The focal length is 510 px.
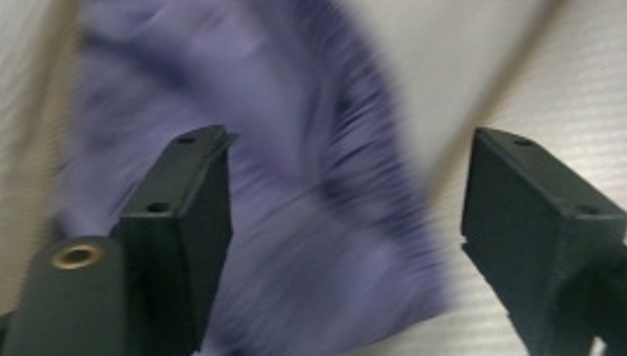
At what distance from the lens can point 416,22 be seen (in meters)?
0.20

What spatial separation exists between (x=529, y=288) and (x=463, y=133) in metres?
0.11

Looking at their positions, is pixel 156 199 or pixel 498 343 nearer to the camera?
pixel 156 199

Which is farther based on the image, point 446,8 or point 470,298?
point 446,8

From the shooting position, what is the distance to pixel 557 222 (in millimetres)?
73

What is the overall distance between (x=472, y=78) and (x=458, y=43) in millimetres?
17

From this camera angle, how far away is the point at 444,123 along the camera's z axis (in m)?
0.18

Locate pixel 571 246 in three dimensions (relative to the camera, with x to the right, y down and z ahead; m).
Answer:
(0.037, 0.010, 0.072)

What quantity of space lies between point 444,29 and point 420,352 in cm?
12.3

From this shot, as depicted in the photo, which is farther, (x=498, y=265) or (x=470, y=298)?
(x=470, y=298)

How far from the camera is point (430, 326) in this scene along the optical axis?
0.433ft

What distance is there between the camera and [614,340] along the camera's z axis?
0.223 feet

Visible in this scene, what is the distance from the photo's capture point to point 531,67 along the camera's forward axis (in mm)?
191

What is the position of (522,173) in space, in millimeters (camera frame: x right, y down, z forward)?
(34, -1, 84)

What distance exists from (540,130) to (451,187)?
0.04 m

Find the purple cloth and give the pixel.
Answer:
(288, 201)

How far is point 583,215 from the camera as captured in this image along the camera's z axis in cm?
7.1

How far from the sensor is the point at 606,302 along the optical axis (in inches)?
2.77
